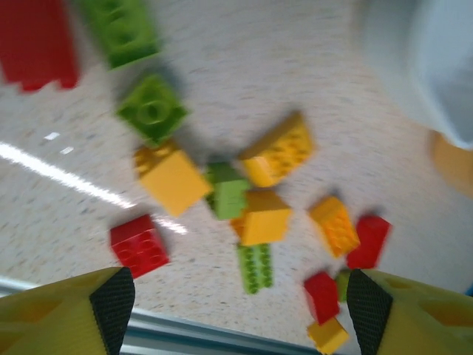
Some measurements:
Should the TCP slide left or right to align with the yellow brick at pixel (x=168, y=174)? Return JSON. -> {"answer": "left"}
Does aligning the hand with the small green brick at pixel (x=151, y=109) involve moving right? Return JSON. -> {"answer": false}
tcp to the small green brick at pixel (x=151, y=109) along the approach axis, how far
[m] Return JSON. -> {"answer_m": 0.10}
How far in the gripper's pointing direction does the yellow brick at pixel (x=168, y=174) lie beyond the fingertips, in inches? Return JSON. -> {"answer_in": 3}
